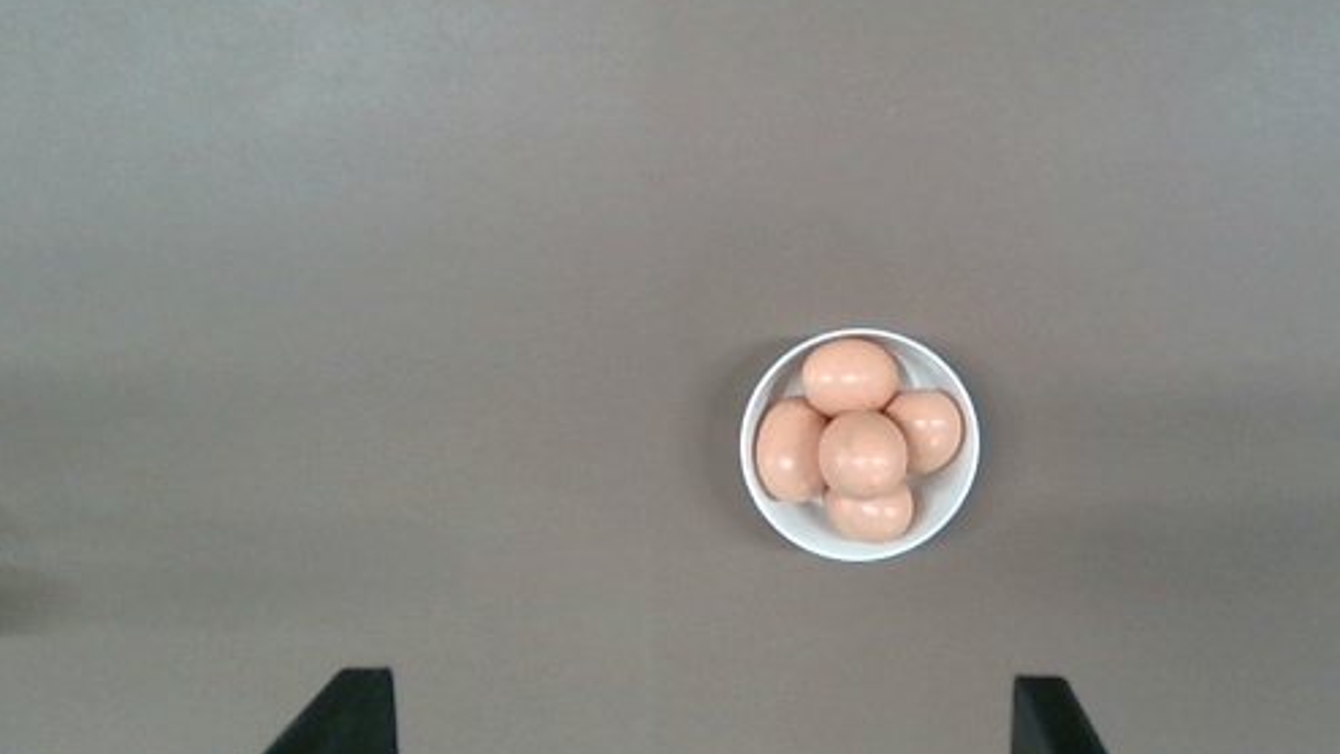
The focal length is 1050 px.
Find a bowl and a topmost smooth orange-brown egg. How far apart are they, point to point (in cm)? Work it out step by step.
Bowl: pixel (942, 489), depth: about 53.2 cm
Topmost smooth orange-brown egg: pixel (844, 372), depth: about 51.4 cm
Gap across the image: about 7.8 cm
Depth gap = 53.2 - 51.4 = 1.8 cm
Distance = sqrt(gap across the image^2 + depth gap^2) = sqrt(7.8^2 + 1.8^2) = 8.0 cm
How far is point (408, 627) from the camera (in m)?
0.582
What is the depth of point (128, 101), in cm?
54.5
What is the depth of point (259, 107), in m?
0.545
